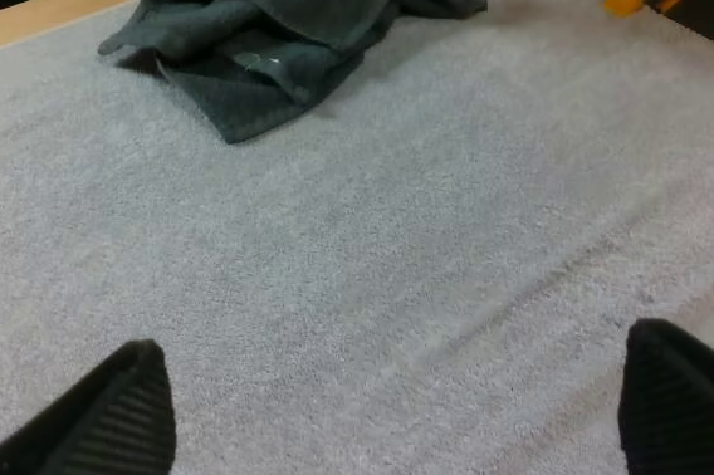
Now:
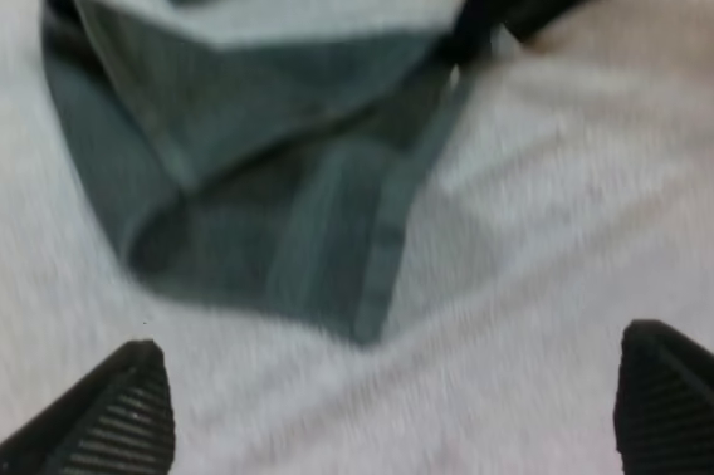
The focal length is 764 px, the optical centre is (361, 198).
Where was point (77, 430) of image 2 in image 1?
on the gripper
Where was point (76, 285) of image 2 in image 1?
hidden
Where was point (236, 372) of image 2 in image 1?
out of view
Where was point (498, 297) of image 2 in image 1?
[558, 410]
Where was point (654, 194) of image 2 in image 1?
[706, 293]
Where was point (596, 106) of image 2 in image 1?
[638, 208]
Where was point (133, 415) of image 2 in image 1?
on the gripper
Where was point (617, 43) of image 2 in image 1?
[653, 144]
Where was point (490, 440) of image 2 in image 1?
out of view
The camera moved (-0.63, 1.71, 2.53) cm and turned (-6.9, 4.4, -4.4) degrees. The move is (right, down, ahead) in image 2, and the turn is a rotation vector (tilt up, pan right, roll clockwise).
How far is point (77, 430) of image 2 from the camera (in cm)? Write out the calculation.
Match in image 1: it moves with the camera, so can't triangulate
Estimated depth ≈ 7.6 cm
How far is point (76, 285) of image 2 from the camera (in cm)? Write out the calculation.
Match in image 1: hidden, so can't triangulate
Estimated depth ≈ 36.8 cm
